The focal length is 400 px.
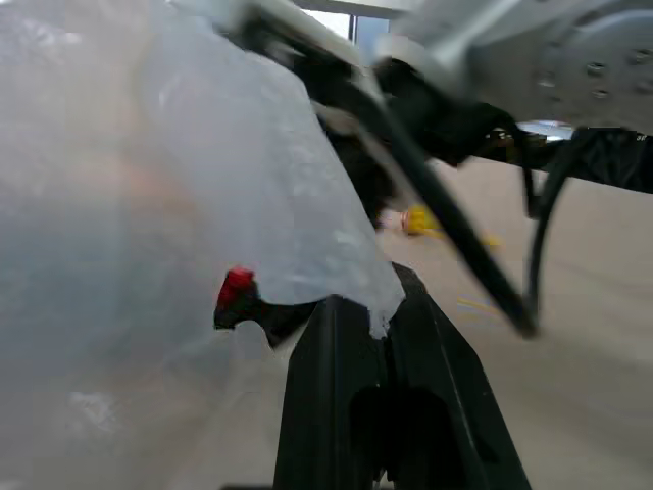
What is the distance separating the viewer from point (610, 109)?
161 millimetres

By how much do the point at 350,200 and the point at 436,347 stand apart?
0.030 metres

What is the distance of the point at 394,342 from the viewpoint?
0.065 metres

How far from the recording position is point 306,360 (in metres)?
0.067

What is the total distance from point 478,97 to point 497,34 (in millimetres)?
26

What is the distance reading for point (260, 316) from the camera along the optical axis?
0.363 feet

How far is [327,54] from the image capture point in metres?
0.113

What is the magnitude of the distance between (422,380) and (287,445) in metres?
0.022

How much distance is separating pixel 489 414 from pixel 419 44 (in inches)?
6.16

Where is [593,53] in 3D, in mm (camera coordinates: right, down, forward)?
(100, -73, 151)

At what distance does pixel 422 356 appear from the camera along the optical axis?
6.3 centimetres

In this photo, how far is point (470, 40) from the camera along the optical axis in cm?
16.5

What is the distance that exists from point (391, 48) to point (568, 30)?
0.220 ft

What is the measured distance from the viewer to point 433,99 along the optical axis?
0.172 metres

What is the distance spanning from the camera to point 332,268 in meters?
0.075

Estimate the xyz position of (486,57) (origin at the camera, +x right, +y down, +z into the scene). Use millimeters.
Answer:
(66, -79, 166)

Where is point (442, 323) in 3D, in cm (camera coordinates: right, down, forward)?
(2.0, 1.3, 7.0)
